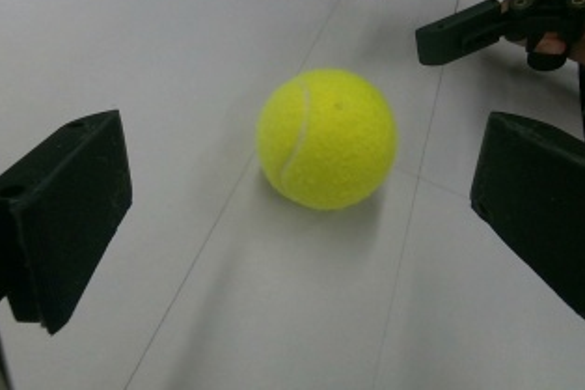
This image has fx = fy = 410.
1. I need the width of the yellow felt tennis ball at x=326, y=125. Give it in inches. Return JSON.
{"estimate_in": 2.4}
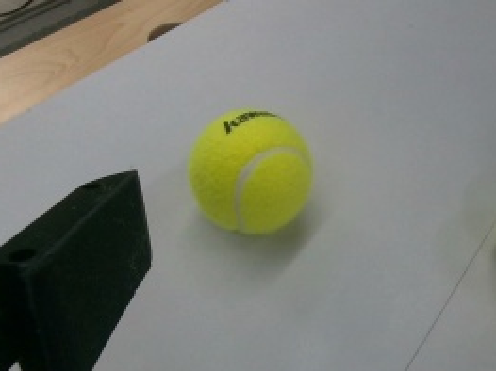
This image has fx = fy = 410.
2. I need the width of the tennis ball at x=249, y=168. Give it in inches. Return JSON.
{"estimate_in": 2.4}
